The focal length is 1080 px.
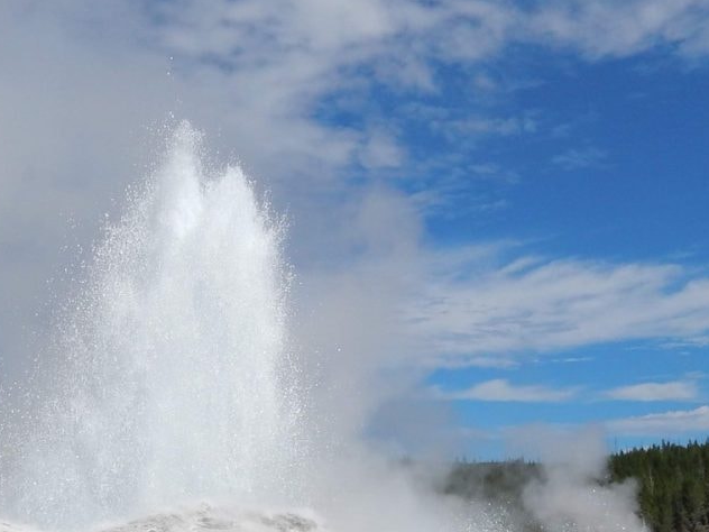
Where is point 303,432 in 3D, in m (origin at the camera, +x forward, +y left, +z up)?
(18.29, 0.88, -2.84)

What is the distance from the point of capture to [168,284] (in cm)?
1832

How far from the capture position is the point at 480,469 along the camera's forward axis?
2711 inches

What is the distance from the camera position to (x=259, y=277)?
1854 cm

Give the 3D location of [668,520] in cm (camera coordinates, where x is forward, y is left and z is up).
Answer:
(8203, -2241, -1866)

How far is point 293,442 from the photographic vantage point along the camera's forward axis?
1808 cm

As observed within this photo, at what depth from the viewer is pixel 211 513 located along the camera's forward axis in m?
14.5

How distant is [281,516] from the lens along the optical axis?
49.9 ft

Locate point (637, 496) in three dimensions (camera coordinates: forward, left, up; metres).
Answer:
(79.95, -19.76, -16.55)

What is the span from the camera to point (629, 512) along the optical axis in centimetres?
6512

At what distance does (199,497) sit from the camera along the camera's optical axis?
1550 cm

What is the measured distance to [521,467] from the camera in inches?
2570
